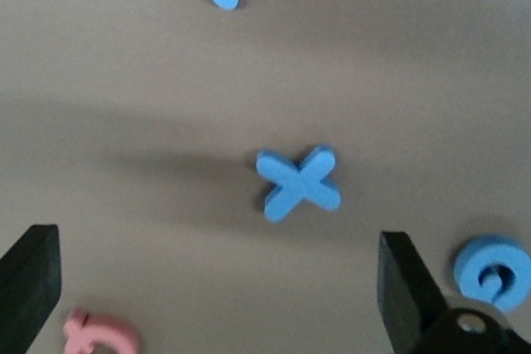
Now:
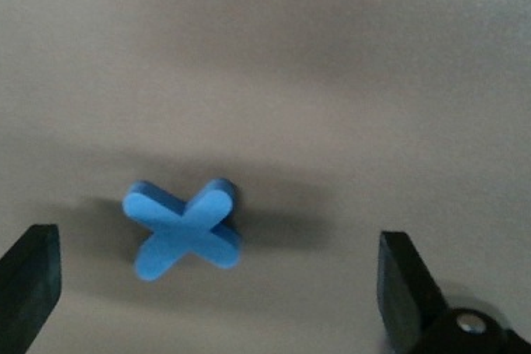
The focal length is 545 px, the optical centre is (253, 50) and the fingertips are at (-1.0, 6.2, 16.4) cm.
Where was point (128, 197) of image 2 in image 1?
[259, 161]
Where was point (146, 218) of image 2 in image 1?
[272, 176]
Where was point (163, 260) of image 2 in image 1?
[284, 206]
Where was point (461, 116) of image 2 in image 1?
[498, 90]
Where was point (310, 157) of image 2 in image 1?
[390, 123]
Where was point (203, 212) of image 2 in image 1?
[314, 168]
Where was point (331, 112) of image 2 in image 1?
[404, 90]
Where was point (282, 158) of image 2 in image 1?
[370, 125]
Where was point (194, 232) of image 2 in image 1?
[307, 184]
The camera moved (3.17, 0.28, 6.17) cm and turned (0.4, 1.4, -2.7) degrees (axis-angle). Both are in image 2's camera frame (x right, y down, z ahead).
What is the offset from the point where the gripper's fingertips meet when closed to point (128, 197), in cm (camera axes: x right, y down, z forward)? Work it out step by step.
Same point in image 1: (259, 161)
Lens distortion: small
With the camera's turn undone = (259, 161) rotated by (-0.4, -1.4, 2.7) degrees = (240, 165)
Shift in x = 240 - 128 = 112 px
Pixels from centre = 240 - 253 = -13 px
Depth = (focal length × move right - pixels from centre × move ahead) / shift = (545 × 3.17 - (-13) × 6.17) / 112 = (1727.65 - (-80.21)) / 112 = 1807.86 / 112 = 16.1 cm
Right of the camera = (x - centre x) × depth / focal length = (128 - 253) × 16.1 / 545 = -3.7 cm
Down from the camera = (y - centre y) × depth / focal length = (197 - 50) × 16.1 / 545 = 4.3 cm
Offset = (right, down, depth) - fingertips = (-3.7, 4.3, 16.1) - (-1.0, 6.2, 16.4) = (-2.7, -1.9, -0.3) cm
Between the fingers? no
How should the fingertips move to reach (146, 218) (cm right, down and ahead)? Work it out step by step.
Same point in image 1: (272, 176)
Lens distortion: small
With the camera's turn undone = (272, 176) rotated by (-0.4, -1.4, 2.7) degrees = (253, 180)
Shift in x = 253 - 146 = 107 px
Pixels from centre = 253 - 253 = 0 px
Depth = (focal length × move right - pixels from centre × move ahead) / shift = (545 × 3.17 - 0 × 6.17) / 107 = (1727.65 - 0) / 107 = 1727.65 / 107 = 16.1 cm
Right of the camera = (x - centre x) × depth / focal length = (146 - 253) × 16.1 / 545 = -3.2 cm
Down from the camera = (y - centre y) × depth / focal length = (218 - 50) × 16.1 / 545 = 5.0 cm
Offset = (right, down, depth) - fingertips = (-3.2, 5.0, 16.1) - (-1.0, 6.2, 16.4) = (-2.2, -1.2, -0.3) cm
Between the fingers? maybe
